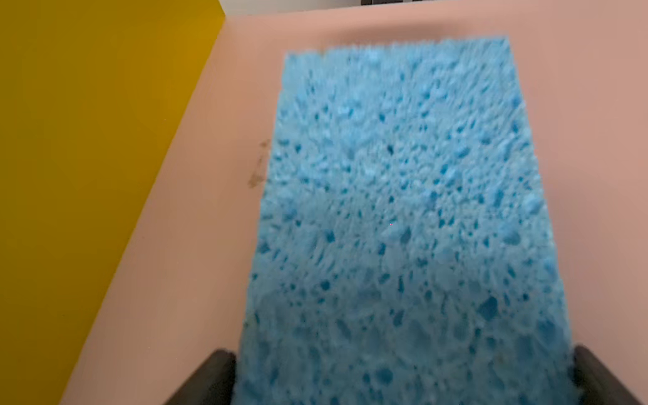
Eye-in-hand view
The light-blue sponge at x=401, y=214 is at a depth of 109 millimetres.
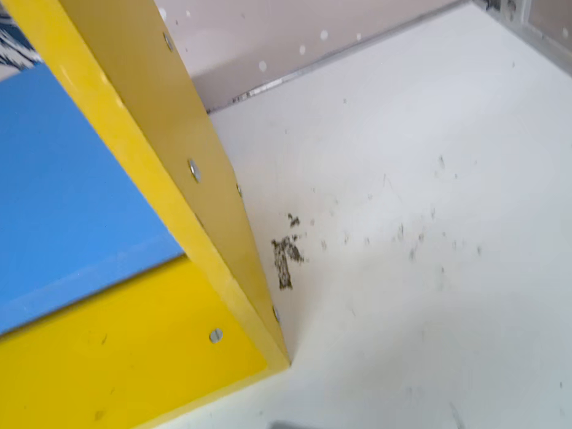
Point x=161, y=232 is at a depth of 165 millimetres.
